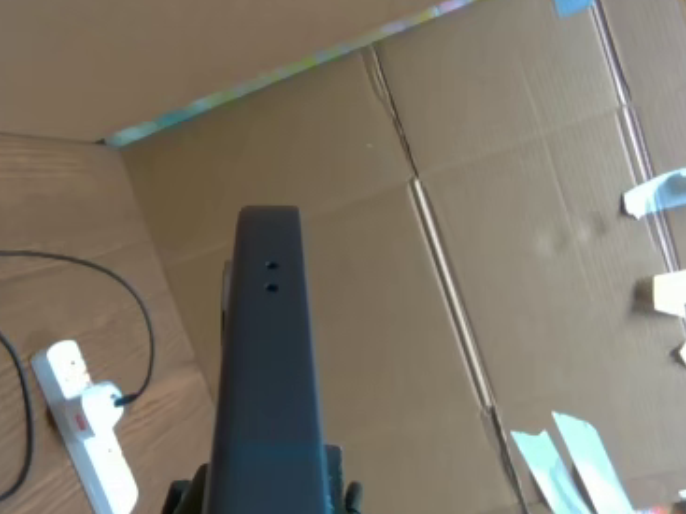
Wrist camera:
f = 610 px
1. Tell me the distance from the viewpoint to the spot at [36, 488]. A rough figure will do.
Roughly 56 cm.
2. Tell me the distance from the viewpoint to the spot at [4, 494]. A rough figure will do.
Roughly 51 cm.
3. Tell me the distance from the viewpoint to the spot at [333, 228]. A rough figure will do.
Roughly 96 cm.
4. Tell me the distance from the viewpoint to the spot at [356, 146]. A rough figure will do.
Roughly 94 cm.
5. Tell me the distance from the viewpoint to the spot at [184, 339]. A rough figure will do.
Roughly 99 cm.
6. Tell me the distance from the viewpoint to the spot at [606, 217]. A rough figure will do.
Roughly 93 cm.
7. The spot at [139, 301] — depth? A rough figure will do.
The camera is 88 cm from the spot at [139, 301].
